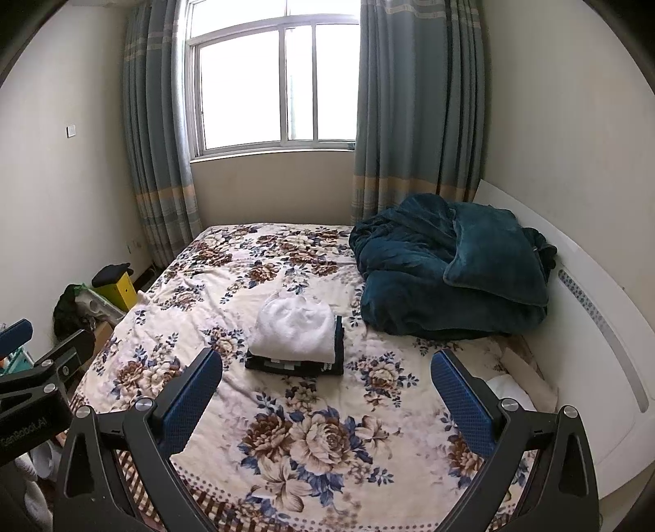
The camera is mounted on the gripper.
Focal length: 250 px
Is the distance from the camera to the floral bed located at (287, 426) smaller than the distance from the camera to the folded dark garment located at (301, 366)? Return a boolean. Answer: true
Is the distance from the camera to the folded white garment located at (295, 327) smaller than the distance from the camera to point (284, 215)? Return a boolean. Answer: true
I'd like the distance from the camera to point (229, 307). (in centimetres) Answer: Seen from the camera, point (229, 307) lies at a depth of 109.0 cm.
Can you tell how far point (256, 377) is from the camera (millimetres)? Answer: Point (256, 377) lies at roughly 805 mm from the camera.
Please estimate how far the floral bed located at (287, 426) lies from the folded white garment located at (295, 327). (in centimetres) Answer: From the floral bed located at (287, 426) to the folded white garment located at (295, 327) it is 35.7 cm.
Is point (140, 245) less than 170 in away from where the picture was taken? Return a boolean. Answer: true
